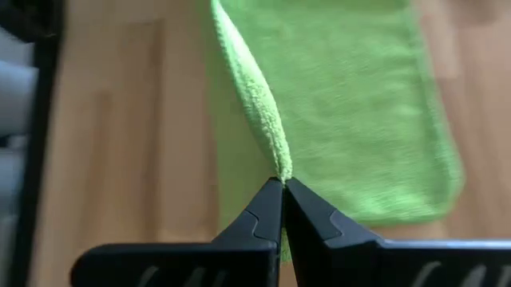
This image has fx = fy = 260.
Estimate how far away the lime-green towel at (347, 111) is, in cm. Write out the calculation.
Actual size ≈ 19.4 cm
Endpoints: (212, 114), (440, 110)
Size in pixels = sqrt((440 - 212)^2 + (114 - 110)^2) = 228 px
Distance = focal length * actual size / size in pixels = 260 * 19.4 / 228 = 22.1 cm
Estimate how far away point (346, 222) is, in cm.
6.7
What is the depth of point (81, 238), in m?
0.193
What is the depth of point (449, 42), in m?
0.234
